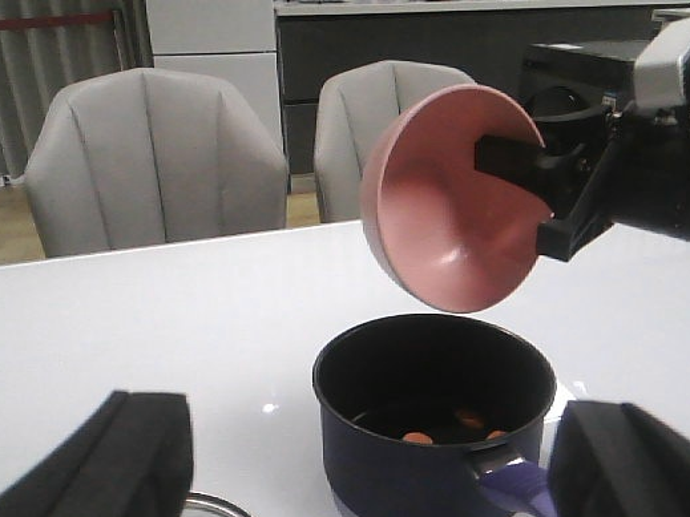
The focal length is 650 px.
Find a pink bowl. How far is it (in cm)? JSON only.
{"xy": [451, 229], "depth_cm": 43.1}
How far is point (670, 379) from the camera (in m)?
0.599
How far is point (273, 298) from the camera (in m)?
0.762
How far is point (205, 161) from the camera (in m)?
1.335
